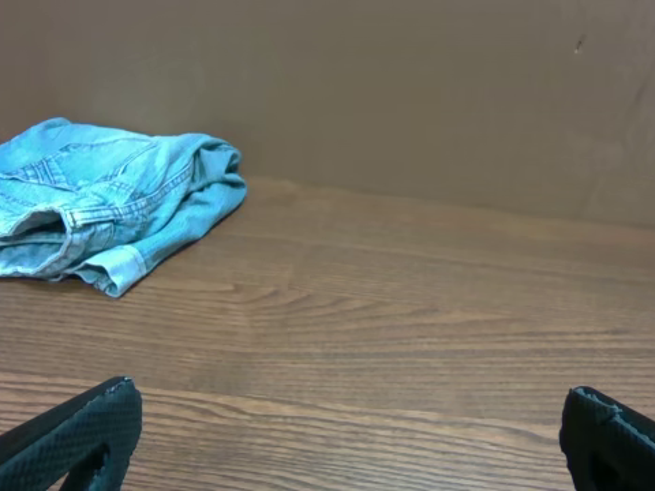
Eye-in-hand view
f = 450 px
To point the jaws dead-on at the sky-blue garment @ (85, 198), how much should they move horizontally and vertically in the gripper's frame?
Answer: 21.6cm to the left and 4.8cm down
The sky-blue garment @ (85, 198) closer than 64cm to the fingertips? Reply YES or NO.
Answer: YES
